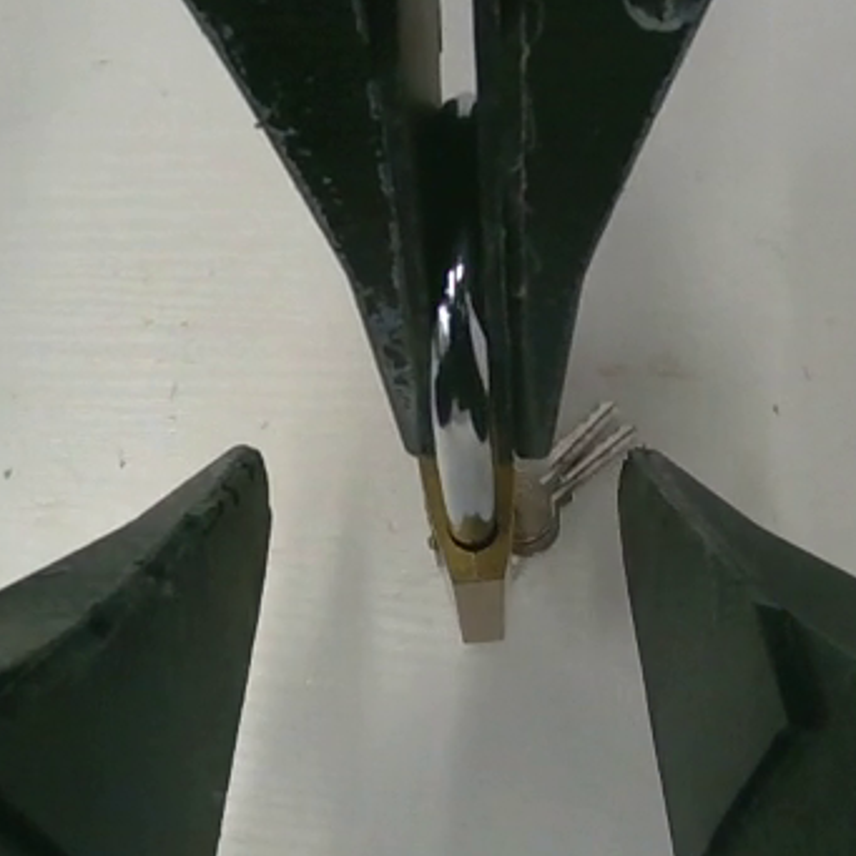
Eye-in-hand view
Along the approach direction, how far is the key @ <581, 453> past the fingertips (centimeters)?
5.1
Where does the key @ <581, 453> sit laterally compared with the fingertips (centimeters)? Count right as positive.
3.2
